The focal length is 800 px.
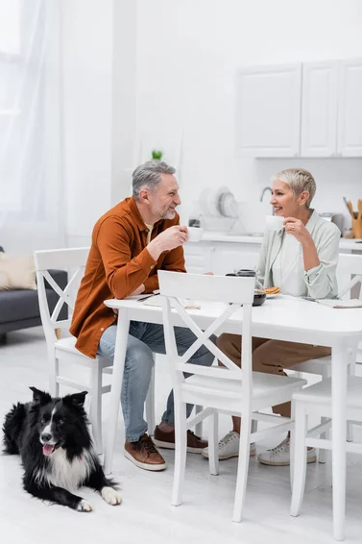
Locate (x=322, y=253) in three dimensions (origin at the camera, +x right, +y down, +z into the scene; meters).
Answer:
(0.58, -0.08, 3.29)

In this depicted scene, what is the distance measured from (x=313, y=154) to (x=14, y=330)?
2491mm

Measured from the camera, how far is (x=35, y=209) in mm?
6733

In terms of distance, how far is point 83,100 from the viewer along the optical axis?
6.82 m

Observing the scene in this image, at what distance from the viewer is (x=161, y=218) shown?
10.9 ft

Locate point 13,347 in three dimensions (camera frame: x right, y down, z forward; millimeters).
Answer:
(-1178, 532, 5636)

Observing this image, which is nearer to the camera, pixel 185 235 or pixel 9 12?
pixel 185 235

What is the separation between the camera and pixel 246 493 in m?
3.00

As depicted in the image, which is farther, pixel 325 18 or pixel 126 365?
pixel 325 18

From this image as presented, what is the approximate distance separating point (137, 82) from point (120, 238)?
4097mm

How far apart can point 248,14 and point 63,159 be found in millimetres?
1987

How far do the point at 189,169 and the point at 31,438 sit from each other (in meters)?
4.19

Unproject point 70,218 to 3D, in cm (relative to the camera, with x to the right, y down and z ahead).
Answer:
(-97, -47, 703)

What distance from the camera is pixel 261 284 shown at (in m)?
3.45

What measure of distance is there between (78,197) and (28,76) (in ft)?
3.59

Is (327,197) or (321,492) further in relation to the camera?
(327,197)

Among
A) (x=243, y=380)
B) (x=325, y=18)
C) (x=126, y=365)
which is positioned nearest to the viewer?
(x=243, y=380)

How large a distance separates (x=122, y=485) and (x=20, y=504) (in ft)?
1.29

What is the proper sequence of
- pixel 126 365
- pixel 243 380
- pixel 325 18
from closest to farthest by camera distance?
pixel 243 380 → pixel 126 365 → pixel 325 18

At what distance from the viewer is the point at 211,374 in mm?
2724

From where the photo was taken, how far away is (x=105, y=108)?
22.0 feet

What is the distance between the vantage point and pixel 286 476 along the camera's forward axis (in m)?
3.17

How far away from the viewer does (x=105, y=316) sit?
3246 millimetres
